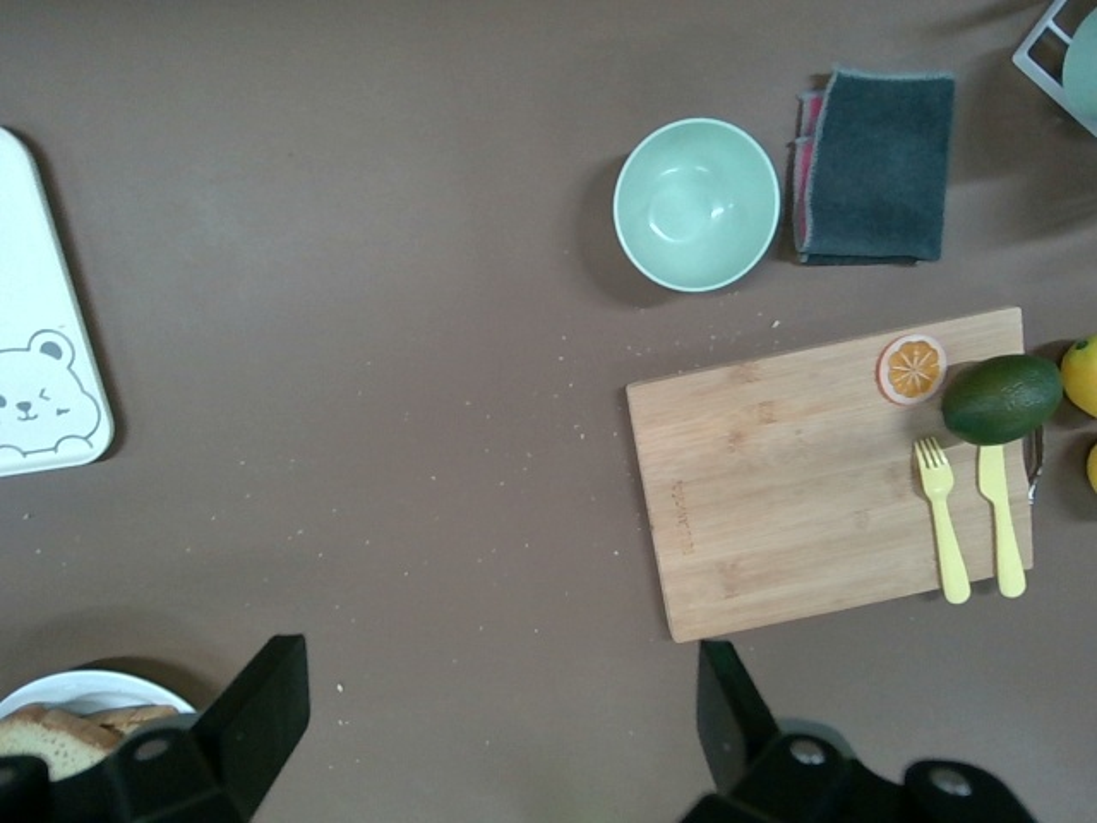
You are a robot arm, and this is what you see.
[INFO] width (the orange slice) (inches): 2.2
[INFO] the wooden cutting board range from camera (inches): 22.3
